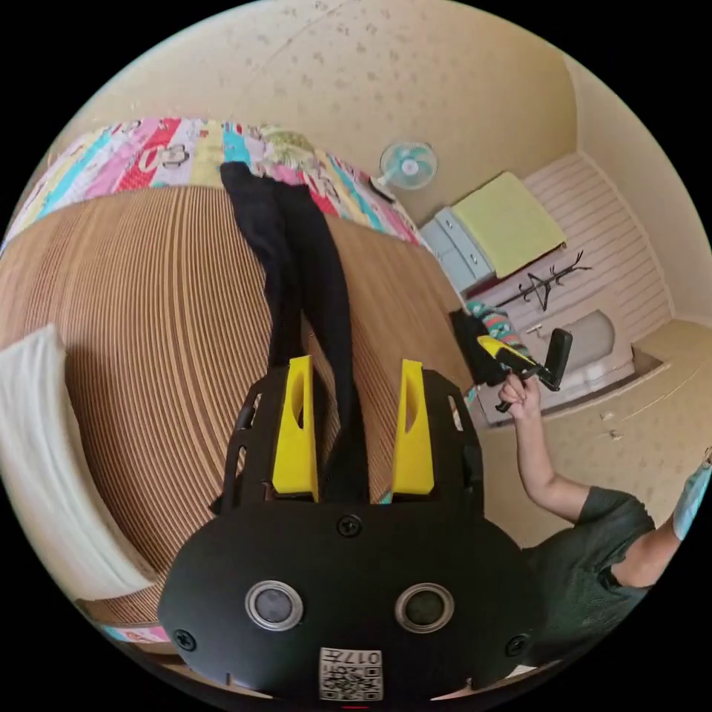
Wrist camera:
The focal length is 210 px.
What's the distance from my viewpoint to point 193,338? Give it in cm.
25.2 cm
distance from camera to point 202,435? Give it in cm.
21.8 cm
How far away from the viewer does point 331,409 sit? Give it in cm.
36.6 cm
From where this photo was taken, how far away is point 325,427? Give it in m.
0.342 m
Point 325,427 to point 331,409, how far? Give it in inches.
1.4 in
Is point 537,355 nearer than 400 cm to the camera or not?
yep
